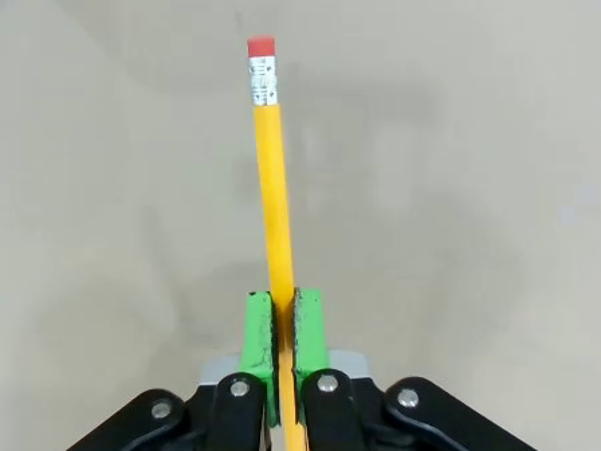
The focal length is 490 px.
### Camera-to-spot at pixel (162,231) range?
about 21.4 cm

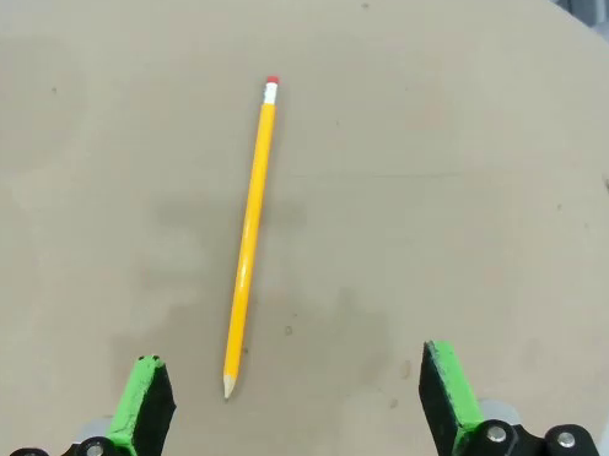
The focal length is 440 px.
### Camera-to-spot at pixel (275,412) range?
about 24.0 cm

